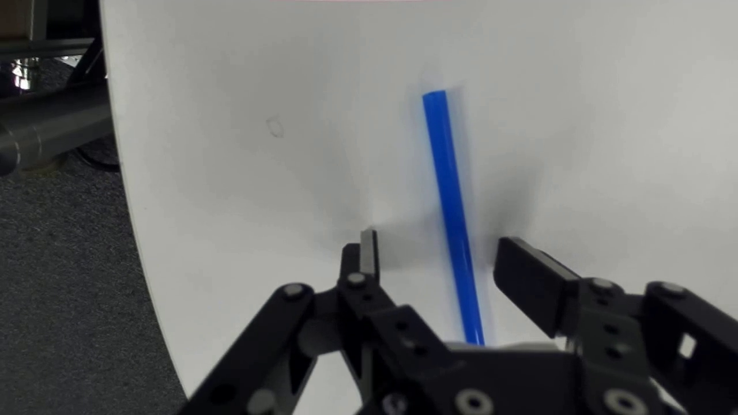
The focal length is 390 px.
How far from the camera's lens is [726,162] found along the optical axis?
140 mm

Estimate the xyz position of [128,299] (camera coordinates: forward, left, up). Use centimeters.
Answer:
(117.1, 69.7, -27.4)

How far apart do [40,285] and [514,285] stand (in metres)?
1.451

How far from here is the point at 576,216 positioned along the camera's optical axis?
15.4 centimetres

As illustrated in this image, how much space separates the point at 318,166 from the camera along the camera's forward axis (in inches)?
6.09

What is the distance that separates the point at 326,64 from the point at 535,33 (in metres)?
0.070

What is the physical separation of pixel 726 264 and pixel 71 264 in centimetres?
138.7

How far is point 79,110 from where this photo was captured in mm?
261

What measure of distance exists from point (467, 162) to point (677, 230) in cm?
8.6

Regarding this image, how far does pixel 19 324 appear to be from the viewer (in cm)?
124.0

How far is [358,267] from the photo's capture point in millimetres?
134

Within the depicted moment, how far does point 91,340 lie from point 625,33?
60.64 inches

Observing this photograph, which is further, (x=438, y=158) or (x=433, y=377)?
(x=438, y=158)

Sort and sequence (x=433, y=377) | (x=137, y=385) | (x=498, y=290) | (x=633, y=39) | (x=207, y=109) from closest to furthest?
(x=433, y=377) → (x=633, y=39) → (x=207, y=109) → (x=498, y=290) → (x=137, y=385)

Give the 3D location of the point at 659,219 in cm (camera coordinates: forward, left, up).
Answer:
(15.1, -11.3, -0.5)

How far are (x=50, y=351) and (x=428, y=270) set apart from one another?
62.30 inches

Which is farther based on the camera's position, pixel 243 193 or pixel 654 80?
pixel 243 193

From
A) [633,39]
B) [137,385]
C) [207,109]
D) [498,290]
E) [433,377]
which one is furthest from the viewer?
[137,385]

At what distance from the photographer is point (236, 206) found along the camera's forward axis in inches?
6.50

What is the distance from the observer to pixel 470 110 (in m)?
0.141

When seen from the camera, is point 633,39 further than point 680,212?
No

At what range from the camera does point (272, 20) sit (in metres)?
0.134

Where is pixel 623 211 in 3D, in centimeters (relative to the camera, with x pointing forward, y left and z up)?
(15.1, -10.0, -0.2)
